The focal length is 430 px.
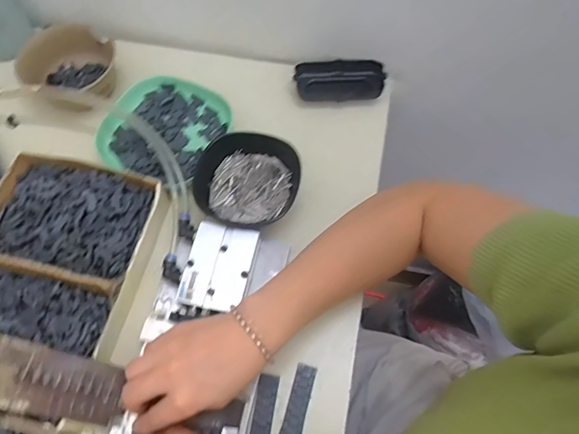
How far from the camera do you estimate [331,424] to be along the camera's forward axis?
38.9 cm

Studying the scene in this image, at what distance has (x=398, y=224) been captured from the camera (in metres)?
0.384

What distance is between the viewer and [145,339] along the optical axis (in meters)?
0.399

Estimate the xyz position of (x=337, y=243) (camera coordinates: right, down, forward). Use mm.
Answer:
(44, 24, 389)

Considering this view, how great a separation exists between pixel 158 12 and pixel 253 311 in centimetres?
53.1

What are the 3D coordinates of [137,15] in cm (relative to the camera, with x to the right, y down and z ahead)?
(-23.9, -31.7, 68.1)

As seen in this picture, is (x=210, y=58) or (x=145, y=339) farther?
(x=210, y=58)

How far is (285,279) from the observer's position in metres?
0.368

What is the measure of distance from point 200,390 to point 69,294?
16.0cm

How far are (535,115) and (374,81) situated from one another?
0.221 meters

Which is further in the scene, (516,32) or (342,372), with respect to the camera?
(342,372)

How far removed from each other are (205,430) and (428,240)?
0.252 metres

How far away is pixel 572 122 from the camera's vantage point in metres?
0.324

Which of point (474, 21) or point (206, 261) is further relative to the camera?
point (206, 261)

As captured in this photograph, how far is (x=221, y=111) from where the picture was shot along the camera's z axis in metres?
0.517

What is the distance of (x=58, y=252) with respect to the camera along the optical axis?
16.27 inches

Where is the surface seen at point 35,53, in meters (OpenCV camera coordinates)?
(-0.299, -0.193, 0.508)

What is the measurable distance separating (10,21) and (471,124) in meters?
0.573

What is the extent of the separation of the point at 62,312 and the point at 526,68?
0.420 m

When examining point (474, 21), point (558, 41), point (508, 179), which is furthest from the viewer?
point (508, 179)

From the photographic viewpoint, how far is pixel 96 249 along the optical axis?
0.418m

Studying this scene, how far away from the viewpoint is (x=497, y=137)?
1.292ft

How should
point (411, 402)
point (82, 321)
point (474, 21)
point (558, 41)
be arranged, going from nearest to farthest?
point (558, 41) → point (474, 21) → point (82, 321) → point (411, 402)
